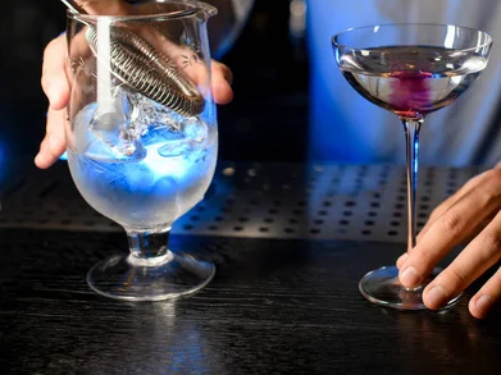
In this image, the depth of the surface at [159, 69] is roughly 81cm.
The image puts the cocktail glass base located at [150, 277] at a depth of 86cm.
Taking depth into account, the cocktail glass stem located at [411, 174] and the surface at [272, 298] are 12cm apart.
